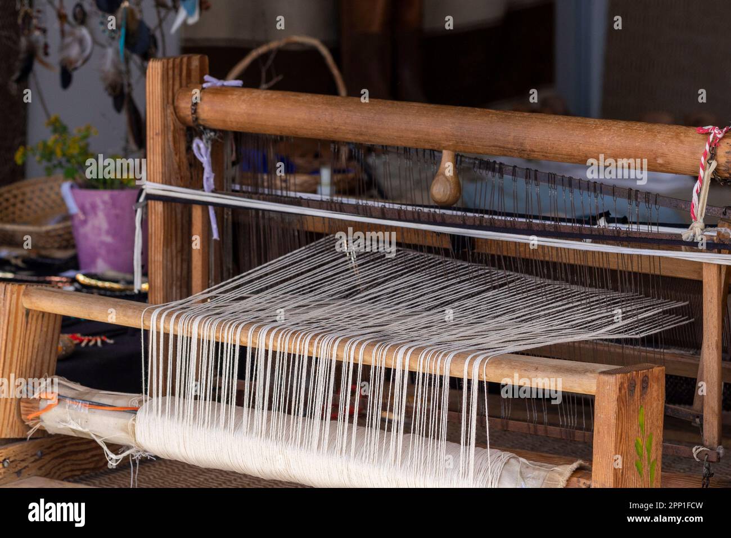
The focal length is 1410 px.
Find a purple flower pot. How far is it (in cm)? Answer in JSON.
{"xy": [106, 230], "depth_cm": 250.2}
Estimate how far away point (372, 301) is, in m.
1.669
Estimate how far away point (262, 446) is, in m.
1.545
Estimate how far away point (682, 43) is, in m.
3.602
